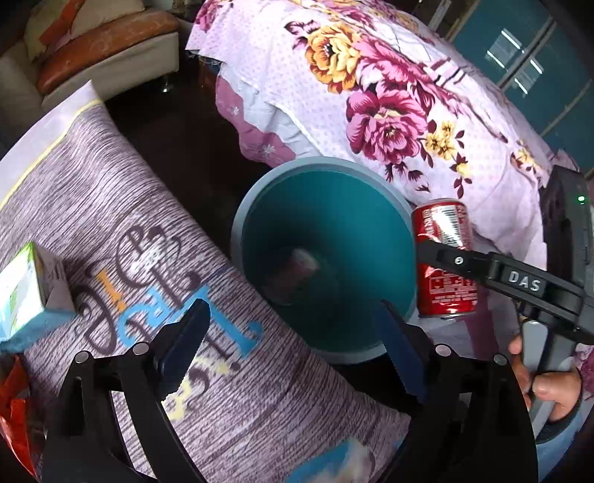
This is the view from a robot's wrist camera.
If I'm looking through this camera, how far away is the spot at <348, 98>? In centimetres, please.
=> 28.4 cm
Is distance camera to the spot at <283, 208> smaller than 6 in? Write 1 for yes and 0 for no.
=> 0
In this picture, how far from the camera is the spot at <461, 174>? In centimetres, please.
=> 22.4 cm
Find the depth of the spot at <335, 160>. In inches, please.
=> 10.9 in
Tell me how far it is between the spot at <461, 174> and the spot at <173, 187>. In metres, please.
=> 0.808 m
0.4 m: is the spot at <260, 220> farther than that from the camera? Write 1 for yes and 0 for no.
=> 0
